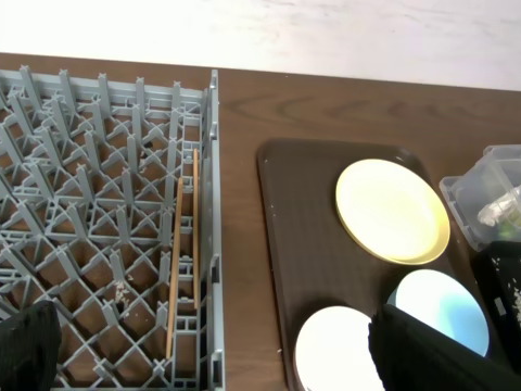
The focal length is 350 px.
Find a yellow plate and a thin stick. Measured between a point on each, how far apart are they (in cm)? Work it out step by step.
Yellow plate: pixel (393, 216), depth: about 55.3 cm
Thin stick: pixel (178, 200), depth: about 49.3 cm
Difference across the image: about 33.3 cm
Depth difference = 55.3 - 49.3 = 6.0 cm
Distance = sqrt(difference across the image^2 + depth difference^2) = sqrt(33.3^2 + 6.0^2) = 33.8 cm
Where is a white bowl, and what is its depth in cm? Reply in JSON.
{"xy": [429, 294], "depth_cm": 45.8}
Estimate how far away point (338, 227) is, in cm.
53.0
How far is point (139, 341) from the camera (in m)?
0.40
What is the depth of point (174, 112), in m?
0.56
